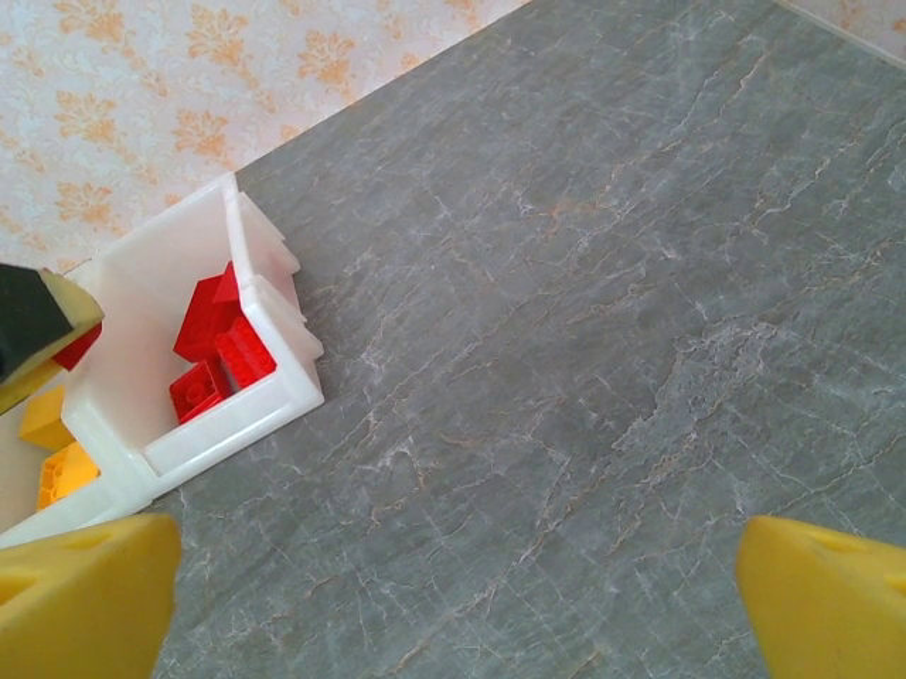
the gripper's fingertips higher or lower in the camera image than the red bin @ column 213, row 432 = Lower
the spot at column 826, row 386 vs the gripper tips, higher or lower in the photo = Higher
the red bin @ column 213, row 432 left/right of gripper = Left
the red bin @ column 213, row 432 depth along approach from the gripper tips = 19.0 cm
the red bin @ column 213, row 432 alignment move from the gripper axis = Left by 14.1 cm; down by 11.5 cm
